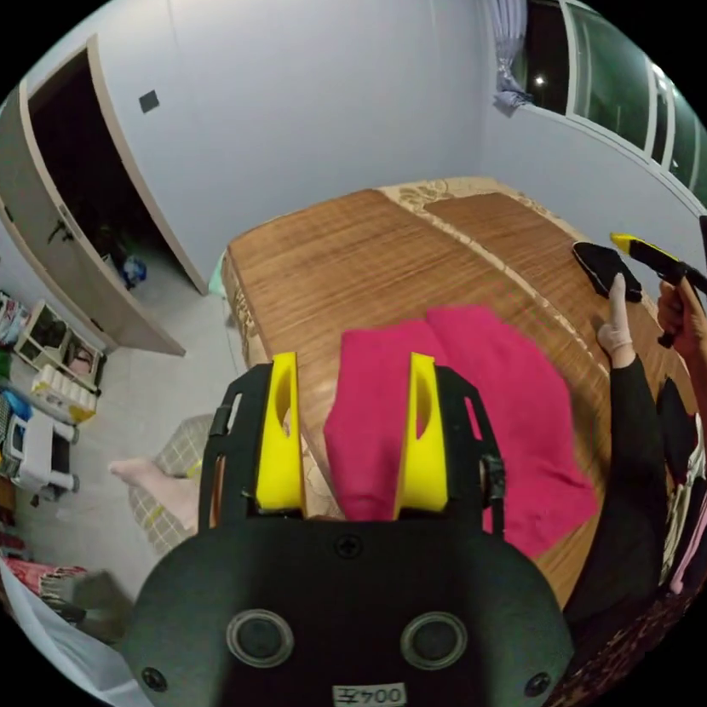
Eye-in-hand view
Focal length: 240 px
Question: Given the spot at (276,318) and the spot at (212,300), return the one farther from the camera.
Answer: the spot at (212,300)

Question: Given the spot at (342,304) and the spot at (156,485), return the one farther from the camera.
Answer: the spot at (342,304)

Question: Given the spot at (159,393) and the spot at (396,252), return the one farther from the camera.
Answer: the spot at (159,393)

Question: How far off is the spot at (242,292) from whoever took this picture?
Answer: 88.3 centimeters

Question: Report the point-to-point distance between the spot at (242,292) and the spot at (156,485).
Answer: 74.1 centimeters

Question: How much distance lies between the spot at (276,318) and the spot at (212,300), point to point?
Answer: 148.3 centimeters

